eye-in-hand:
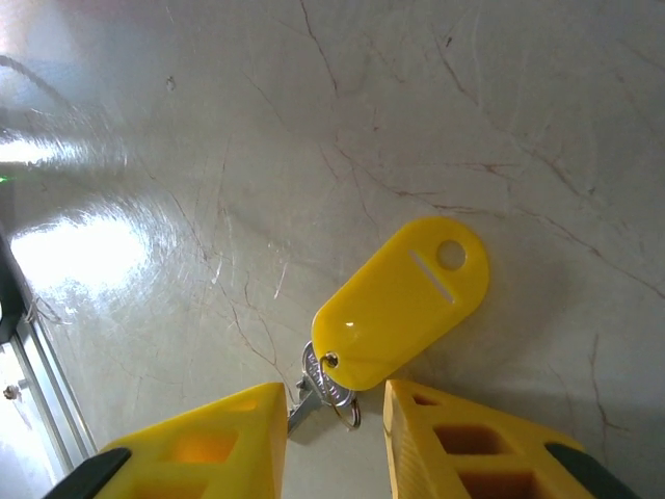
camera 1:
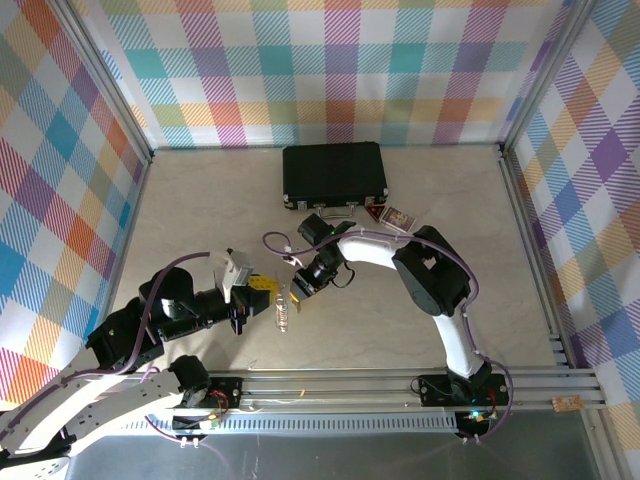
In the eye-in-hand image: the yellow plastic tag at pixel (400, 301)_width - 22 mm
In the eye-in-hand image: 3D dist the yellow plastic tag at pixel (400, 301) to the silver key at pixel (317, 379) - 37 mm
